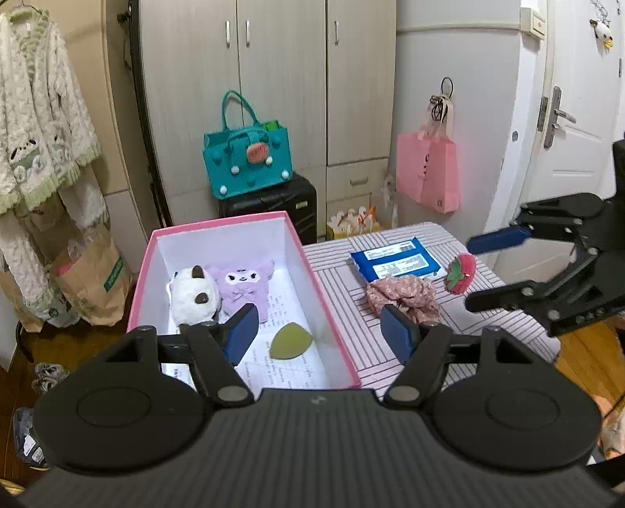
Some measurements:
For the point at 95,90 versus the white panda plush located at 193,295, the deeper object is the point at 95,90.
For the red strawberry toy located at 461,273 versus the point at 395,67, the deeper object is the point at 395,67.
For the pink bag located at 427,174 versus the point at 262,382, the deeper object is the pink bag located at 427,174.
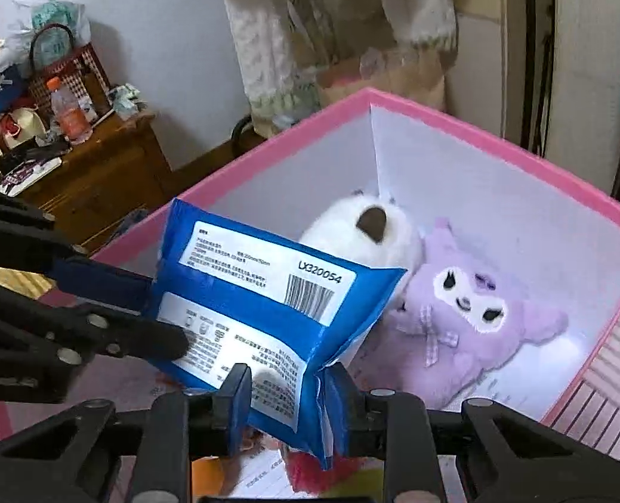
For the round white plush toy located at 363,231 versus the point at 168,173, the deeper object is the point at 168,173.
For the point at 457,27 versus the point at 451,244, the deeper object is the point at 457,27.
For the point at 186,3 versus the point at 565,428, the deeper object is the point at 186,3.
